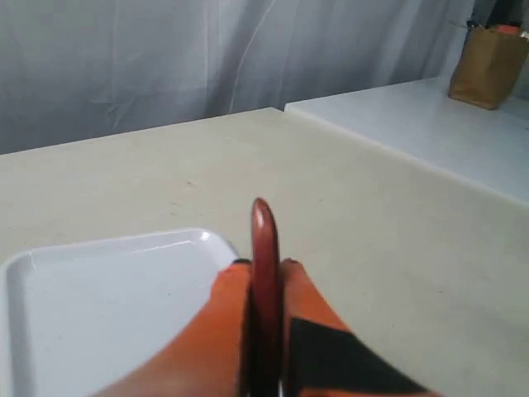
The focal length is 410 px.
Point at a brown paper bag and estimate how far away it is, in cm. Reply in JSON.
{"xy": [493, 58], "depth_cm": 127.4}
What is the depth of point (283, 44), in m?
0.975
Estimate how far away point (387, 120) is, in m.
0.975
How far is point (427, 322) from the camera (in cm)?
38.3
